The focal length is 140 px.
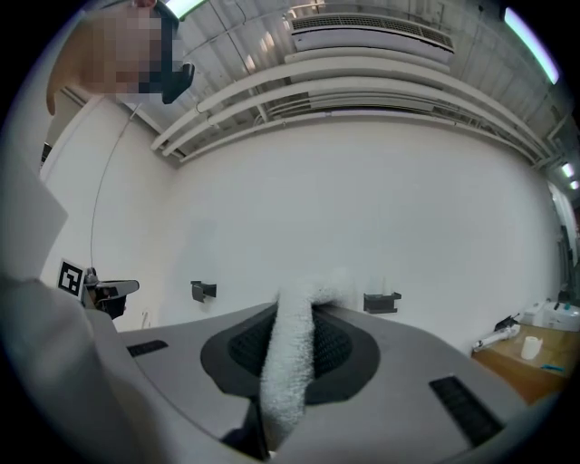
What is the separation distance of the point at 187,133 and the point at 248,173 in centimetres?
109.7

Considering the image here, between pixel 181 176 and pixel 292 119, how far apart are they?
1754 mm

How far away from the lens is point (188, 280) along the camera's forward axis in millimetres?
1075

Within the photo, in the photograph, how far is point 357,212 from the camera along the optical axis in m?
0.832

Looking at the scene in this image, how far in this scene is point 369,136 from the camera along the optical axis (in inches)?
38.10

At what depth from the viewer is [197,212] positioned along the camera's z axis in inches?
49.93

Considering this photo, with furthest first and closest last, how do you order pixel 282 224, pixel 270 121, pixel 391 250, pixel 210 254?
1. pixel 270 121
2. pixel 210 254
3. pixel 282 224
4. pixel 391 250

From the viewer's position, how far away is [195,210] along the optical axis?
128.8 centimetres

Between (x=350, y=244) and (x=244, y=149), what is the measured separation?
1.453 m

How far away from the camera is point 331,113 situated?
1045mm

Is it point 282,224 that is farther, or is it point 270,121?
point 270,121

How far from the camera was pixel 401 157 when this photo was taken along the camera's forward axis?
841 millimetres

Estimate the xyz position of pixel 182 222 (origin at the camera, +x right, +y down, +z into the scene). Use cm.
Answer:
(-122.9, -13.6, 131.1)

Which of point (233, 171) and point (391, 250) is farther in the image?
point (233, 171)

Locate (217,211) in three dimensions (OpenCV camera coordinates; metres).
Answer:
(-0.689, -0.213, 1.175)

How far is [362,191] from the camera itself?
0.859m

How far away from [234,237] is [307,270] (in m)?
0.624

